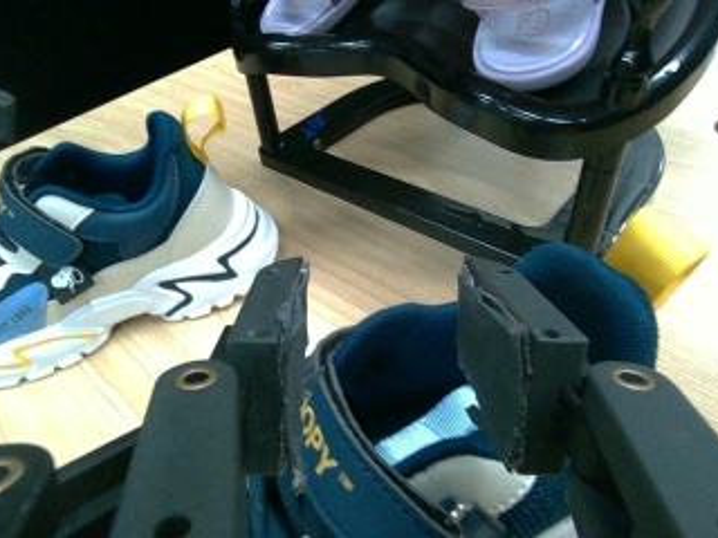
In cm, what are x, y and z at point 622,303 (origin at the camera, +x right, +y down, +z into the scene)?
(7.0, 0.9, 13.2)

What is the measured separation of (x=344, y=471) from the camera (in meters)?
0.11

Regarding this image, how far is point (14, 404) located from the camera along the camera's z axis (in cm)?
25.1

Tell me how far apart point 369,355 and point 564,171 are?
0.861ft

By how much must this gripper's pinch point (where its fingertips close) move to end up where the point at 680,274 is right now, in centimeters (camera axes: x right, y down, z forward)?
(8.2, -0.5, 2.1)

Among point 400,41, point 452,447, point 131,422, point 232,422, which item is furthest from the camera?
point 400,41

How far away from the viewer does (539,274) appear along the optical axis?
0.502ft

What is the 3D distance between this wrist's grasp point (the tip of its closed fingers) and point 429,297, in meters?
0.17

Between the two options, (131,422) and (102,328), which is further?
(102,328)

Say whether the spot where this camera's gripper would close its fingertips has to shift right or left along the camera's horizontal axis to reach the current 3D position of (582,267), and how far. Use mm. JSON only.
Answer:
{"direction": "right", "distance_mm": 59}

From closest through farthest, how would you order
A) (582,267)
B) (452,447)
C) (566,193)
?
(452,447) < (582,267) < (566,193)

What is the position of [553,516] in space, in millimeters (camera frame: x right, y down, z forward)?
(47, 60, 119)

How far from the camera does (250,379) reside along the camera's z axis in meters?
0.07

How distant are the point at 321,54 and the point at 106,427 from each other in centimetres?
23.2

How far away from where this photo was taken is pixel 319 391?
126mm

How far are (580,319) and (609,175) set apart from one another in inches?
4.34

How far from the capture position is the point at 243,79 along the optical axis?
533 millimetres

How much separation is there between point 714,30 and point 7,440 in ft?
1.23

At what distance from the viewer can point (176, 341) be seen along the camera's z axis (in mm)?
271

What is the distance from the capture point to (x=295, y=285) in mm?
90

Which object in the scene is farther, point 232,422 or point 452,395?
point 452,395

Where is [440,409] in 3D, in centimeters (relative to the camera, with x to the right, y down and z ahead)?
(2.9, 5.0, 17.3)

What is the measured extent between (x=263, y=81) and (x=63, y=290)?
203 mm

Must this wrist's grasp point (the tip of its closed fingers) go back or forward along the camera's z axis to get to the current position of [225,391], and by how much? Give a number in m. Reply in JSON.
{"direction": "back", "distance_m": 0.047}

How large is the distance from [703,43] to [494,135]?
3.41 inches

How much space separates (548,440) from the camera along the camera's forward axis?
0.07 m

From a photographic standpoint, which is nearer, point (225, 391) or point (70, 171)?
point (225, 391)
